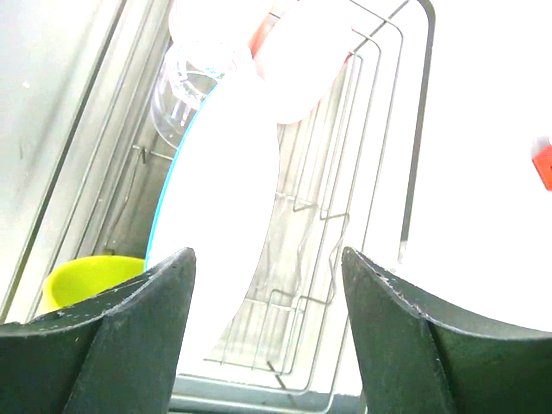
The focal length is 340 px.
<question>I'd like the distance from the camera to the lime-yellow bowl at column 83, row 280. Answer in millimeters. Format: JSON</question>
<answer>{"estimate_mm": 250}</answer>
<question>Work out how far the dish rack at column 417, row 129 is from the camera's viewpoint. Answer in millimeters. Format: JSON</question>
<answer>{"estimate_mm": 444}</answer>
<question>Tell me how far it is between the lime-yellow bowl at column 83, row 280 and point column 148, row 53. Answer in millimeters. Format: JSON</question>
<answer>{"estimate_mm": 227}</answer>
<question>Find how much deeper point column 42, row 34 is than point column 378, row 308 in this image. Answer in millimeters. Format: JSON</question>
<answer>{"estimate_mm": 207}</answer>
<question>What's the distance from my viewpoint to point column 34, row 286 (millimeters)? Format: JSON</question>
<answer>{"estimate_mm": 284}</answer>
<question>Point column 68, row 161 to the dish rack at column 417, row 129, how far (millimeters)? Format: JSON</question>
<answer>{"estimate_mm": 404}</answer>
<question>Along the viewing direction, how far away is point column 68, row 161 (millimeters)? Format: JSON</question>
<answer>{"estimate_mm": 302}</answer>
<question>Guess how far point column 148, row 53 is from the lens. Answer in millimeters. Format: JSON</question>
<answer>{"estimate_mm": 336}</answer>
